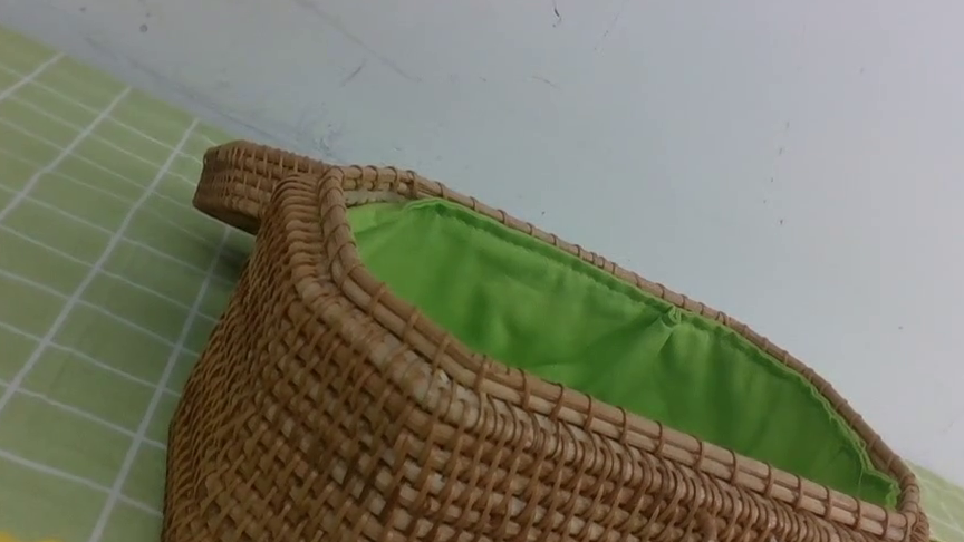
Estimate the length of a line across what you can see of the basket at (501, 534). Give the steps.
Actual size ≈ 27.2 cm
Edge pixels: (177, 409), (929, 537)
Apparent size = √((929 - 177)² + (537 - 409)²) = 763 px
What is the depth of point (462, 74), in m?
0.685
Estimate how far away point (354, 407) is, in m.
0.278
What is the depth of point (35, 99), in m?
0.574
